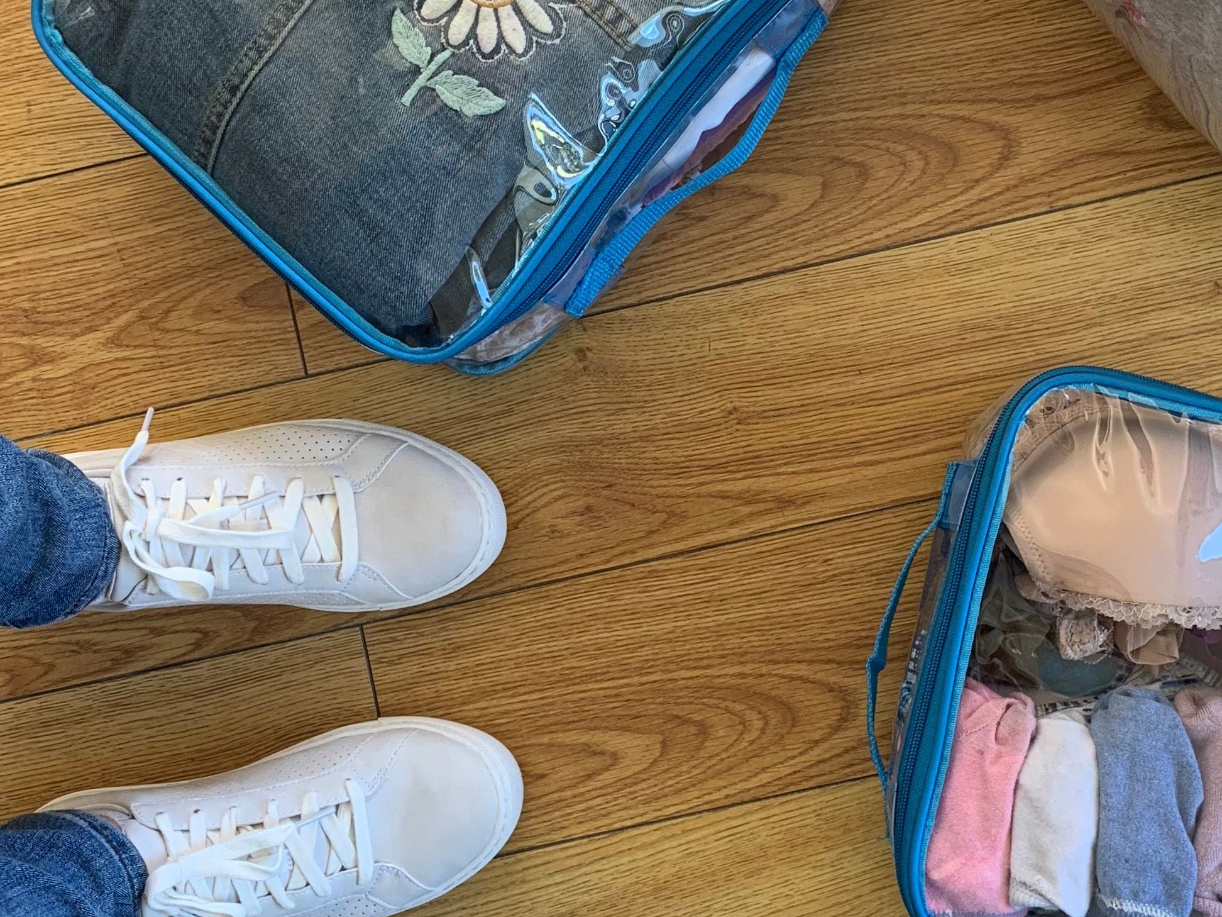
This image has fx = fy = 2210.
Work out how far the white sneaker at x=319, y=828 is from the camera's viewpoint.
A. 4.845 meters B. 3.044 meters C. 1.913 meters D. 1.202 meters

D

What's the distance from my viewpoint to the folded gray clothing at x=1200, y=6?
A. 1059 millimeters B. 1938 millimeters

A

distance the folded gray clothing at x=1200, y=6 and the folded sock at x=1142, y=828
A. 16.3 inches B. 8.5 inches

A

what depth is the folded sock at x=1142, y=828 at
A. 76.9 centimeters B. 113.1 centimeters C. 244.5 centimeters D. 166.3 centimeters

B

